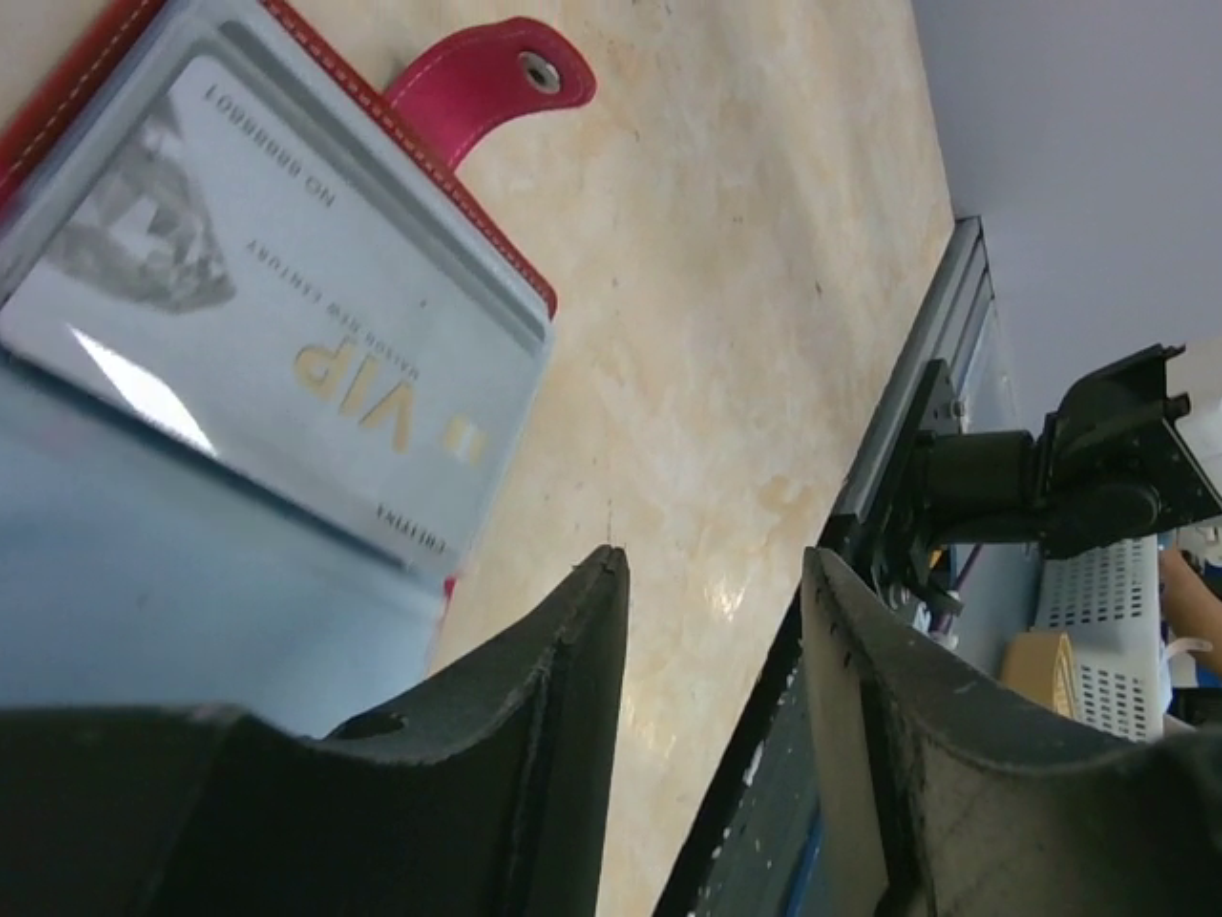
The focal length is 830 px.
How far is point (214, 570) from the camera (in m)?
0.128
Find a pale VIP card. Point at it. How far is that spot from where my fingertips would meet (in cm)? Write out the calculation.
Where the fingertips would meet: at (712, 566), depth ≈ 14.9 cm
Pale VIP card: at (230, 297), depth ≈ 12.9 cm
Forward = object depth − fingertip depth = 12.9 − 14.9 = -2.0 cm
Right of the fingertips ≈ -7.6 cm
Down from the fingertips ≈ -4.5 cm
Straight-line distance = √(forward² + right² + down²) = √((-2.0)² + (-7.6)² + (-4.5)²) = 9.1 cm
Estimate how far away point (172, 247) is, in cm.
12.1
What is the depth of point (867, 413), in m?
0.433
